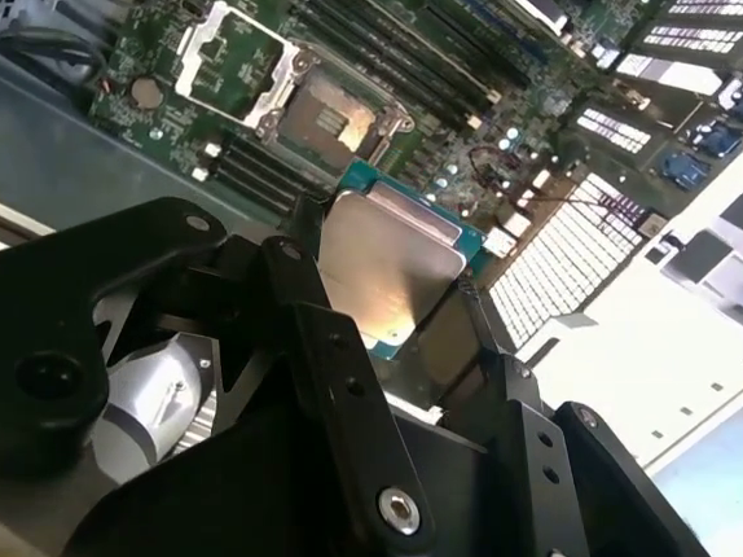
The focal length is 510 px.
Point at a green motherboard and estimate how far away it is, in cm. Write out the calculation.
Position in the image: (255, 79)
Opposite edges: (97, 97), (623, 97)
Span in pixels = 623 - 97 = 526 px
Physical span ~ 34.3 cm
Depth = focal length * physical span / span in pixels = 510 * 34.3 / 526 = 33.3 cm
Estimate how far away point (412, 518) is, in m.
0.062
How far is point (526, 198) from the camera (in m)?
0.375
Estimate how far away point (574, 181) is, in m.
0.357
